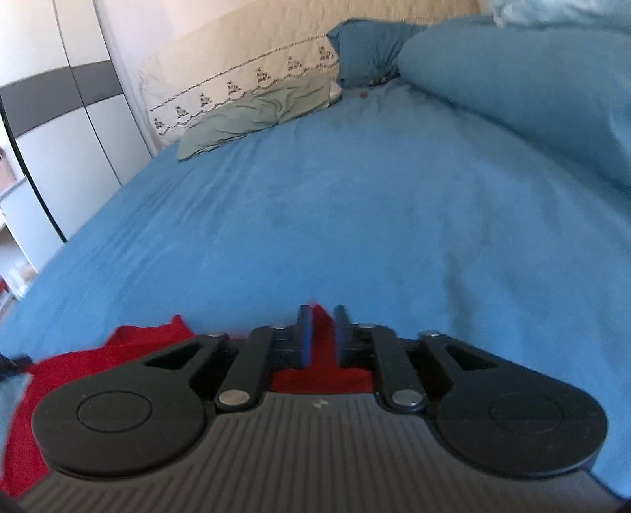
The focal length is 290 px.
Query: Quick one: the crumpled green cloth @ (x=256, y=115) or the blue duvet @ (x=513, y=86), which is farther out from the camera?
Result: crumpled green cloth
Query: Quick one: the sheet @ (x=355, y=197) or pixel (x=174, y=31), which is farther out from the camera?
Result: pixel (x=174, y=31)
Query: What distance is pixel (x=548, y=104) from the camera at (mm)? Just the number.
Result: 232
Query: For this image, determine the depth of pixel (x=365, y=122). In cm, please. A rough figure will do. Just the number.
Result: 61
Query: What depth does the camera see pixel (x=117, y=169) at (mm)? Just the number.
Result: 1166
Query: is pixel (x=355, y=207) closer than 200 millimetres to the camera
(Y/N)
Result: N
